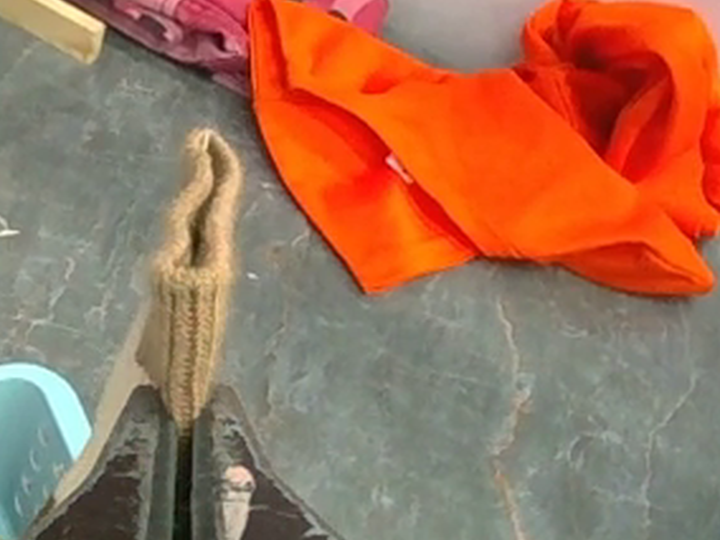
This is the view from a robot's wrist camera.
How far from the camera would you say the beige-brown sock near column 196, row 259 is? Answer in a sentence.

The distance between the lens and the beige-brown sock near column 196, row 259 is 13.1 cm.

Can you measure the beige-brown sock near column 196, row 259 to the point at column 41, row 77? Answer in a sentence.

The distance of the beige-brown sock near column 196, row 259 from the point at column 41, row 77 is about 52.5 cm.

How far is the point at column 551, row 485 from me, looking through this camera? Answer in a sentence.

Along the camera's viewing axis, the point at column 551, row 485 is 54.7 cm out.

